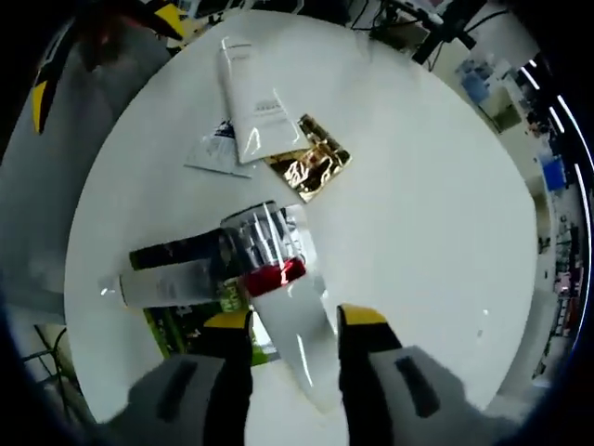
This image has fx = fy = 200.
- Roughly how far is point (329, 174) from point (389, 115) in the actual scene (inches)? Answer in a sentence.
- In the real scene, point (329, 174) and point (389, 115) are separated by 4.9 inches, point to point.
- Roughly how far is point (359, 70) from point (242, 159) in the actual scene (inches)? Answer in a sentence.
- In the real scene, point (359, 70) and point (242, 159) are separated by 8.6 inches, point to point.
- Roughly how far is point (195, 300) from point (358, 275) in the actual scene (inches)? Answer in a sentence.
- In the real scene, point (195, 300) and point (358, 275) are separated by 4.9 inches, point to point.
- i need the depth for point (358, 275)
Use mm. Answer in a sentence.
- Measured from the camera, point (358, 275) is 152 millimetres away.
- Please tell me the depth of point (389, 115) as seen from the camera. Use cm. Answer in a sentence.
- In this image, the depth of point (389, 115) is roughly 19.0 centimetres.
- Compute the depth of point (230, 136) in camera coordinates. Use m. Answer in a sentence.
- The depth of point (230, 136) is 0.155 metres.
